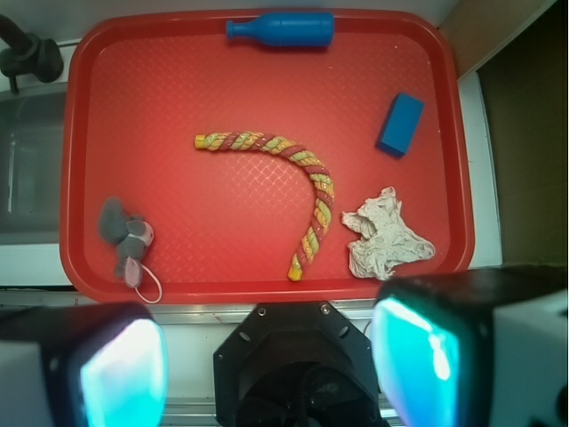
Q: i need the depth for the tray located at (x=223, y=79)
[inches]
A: 11.9
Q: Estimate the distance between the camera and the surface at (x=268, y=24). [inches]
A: 11.2
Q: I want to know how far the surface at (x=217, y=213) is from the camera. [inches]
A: 11.4
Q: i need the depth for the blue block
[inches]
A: 11.5
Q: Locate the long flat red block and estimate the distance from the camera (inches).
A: Can't see any long flat red block
